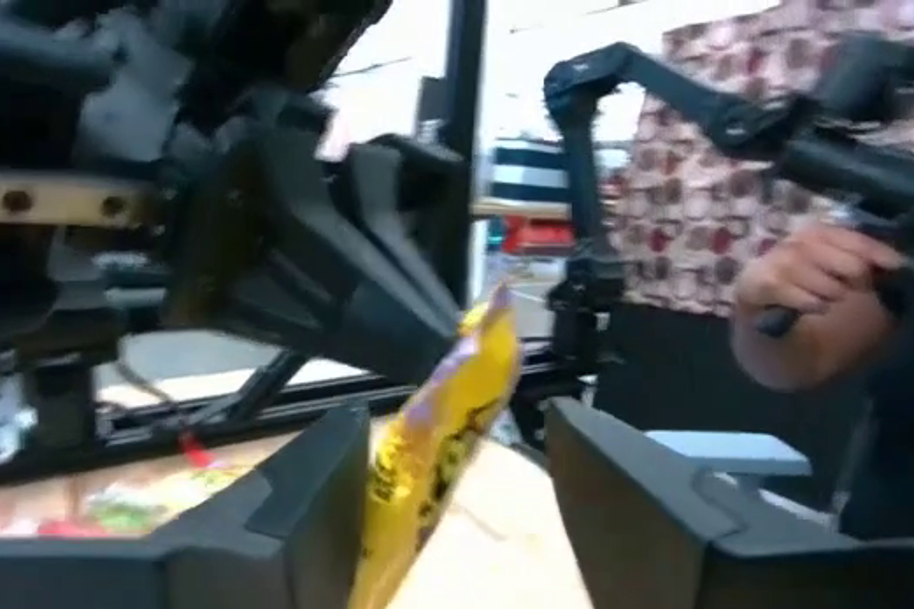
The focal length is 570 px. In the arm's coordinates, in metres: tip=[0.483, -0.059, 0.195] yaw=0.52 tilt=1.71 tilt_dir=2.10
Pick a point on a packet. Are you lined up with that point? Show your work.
Packet: at (439, 439)
Where the gripper would land if lowered straight down: (461, 420)
Error right in the image ≈ -0.005 m
Error up in the image ≈ -0.006 m
Image right, in the arm's axes = (cos(yaw), sin(yaw)) = (cos(0.52), sin(0.52)) = (0.868, 0.497)
Image up, in the arm's axes = (-sin(yaw), cos(yaw)) = (-0.497, 0.868)
Move = error right · image right + error up · image up = -0.005 · (0.868, 0.497) + (-0.006) · (-0.497, 0.868) = (-0.001, -0.008) m
New position = tip + move = (0.483, -0.059) + (-0.001, -0.008) = (0.482, -0.067) m
Length of the move = √((-0.001)² + (-0.008)²) = 0.008 m
Lined up (within 0.02 m)? 0.008 < 0.02, so yes
